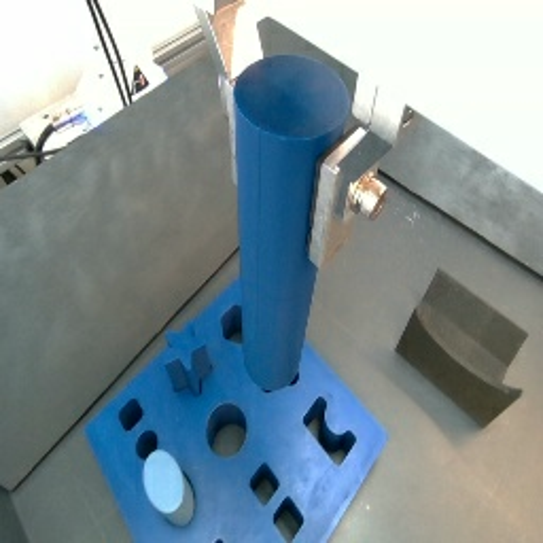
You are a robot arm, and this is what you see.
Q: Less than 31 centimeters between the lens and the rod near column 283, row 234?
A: Yes.
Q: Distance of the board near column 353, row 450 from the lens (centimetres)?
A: Around 34.0 centimeters.
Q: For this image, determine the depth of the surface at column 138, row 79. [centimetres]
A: Around 54.8 centimeters.
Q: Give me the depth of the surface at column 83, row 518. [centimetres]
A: Around 35.5 centimeters.
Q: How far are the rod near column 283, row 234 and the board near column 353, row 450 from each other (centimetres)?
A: Around 26.6 centimeters.
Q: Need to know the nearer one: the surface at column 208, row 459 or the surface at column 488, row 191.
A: The surface at column 208, row 459.
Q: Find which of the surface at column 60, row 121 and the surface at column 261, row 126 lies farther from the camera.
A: The surface at column 60, row 121.
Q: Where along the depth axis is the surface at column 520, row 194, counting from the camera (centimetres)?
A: Around 50.6 centimeters.
